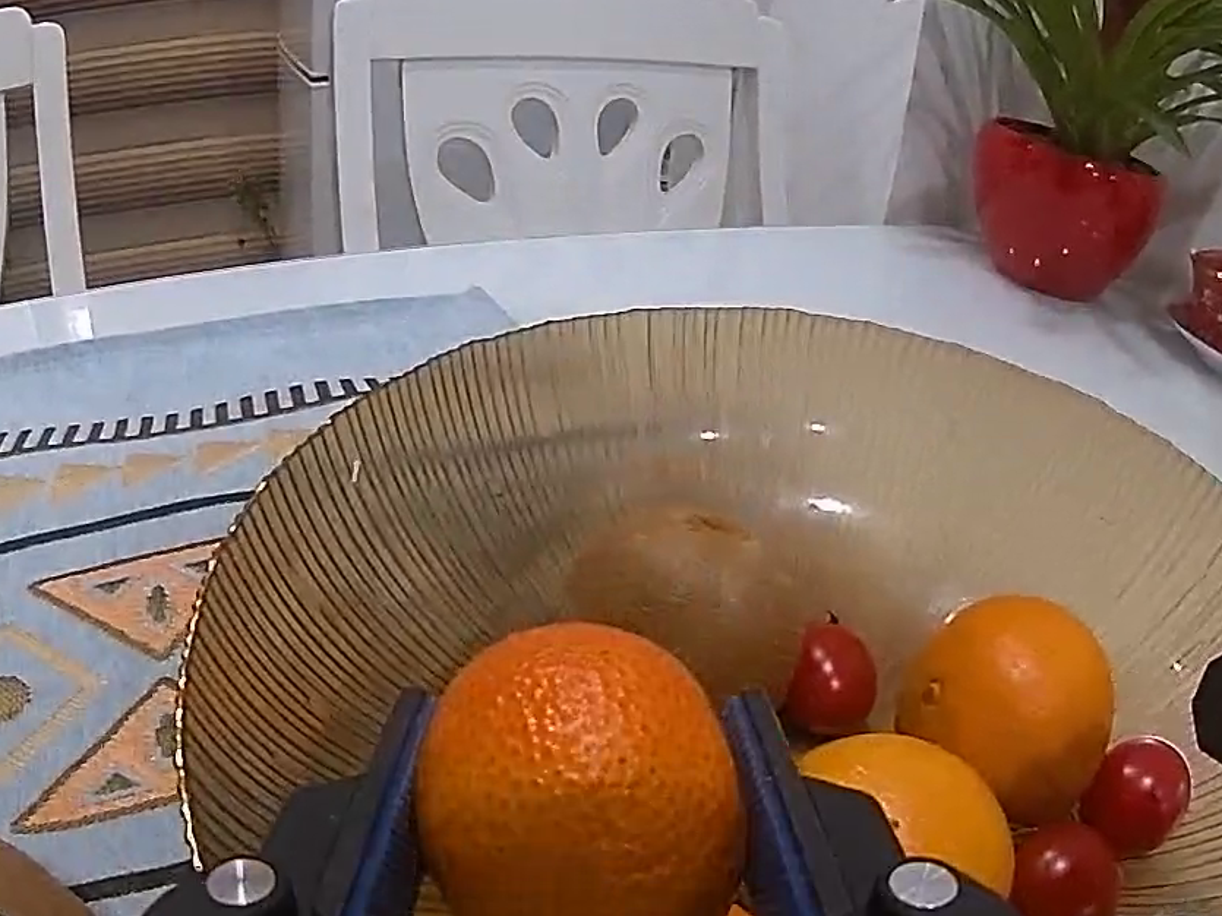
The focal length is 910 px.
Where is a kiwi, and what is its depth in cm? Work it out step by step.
Pixel: (688, 578)
Endpoints: (597, 533), (797, 652)
Size in pixels = √((797 - 597)² + (652 - 533)²) = 233 px
Actual size ≈ 5.5 cm
Distance from the camera = focal length × actual size / size in pixels = 910 × 5.5 / 233 = 21.5 cm
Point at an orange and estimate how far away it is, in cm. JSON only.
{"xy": [581, 830], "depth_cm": 8.8}
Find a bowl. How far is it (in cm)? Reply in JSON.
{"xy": [908, 480], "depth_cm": 27.0}
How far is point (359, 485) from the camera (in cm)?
21.0
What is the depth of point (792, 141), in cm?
78.1
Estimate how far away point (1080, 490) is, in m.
0.24
